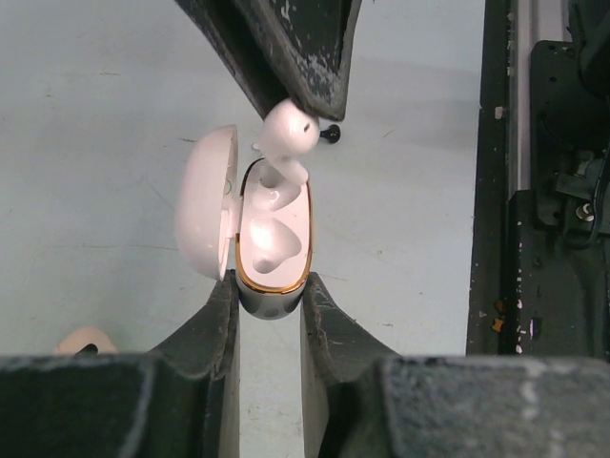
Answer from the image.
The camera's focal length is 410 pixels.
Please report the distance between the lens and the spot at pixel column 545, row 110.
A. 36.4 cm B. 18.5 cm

A

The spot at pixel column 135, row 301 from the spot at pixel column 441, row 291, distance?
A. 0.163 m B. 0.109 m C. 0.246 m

C

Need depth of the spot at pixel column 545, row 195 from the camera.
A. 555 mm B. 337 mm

B

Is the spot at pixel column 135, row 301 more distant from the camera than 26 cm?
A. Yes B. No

A

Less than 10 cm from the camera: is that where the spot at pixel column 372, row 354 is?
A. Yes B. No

A

